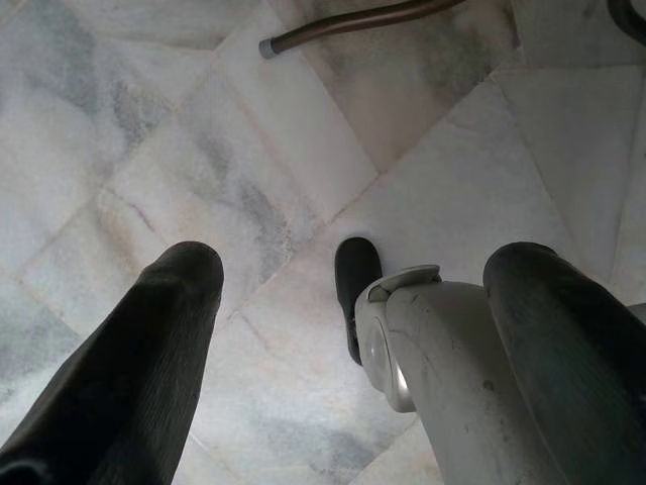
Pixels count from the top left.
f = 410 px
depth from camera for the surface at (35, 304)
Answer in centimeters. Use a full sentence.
The estimated depth of the surface at (35, 304) from the camera is 61.7 centimeters.

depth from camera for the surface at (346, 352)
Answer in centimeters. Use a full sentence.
The estimated depth of the surface at (346, 352) from the camera is 62.7 centimeters.

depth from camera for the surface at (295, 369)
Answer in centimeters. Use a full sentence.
The estimated depth of the surface at (295, 369) from the camera is 62.8 centimeters.

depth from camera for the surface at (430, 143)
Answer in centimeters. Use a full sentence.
The estimated depth of the surface at (430, 143) from the camera is 61.2 centimeters.

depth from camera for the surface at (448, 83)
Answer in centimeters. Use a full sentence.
The estimated depth of the surface at (448, 83) from the camera is 60.8 centimeters.

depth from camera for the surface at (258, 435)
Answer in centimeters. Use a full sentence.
The estimated depth of the surface at (258, 435) from the camera is 63.2 centimeters.

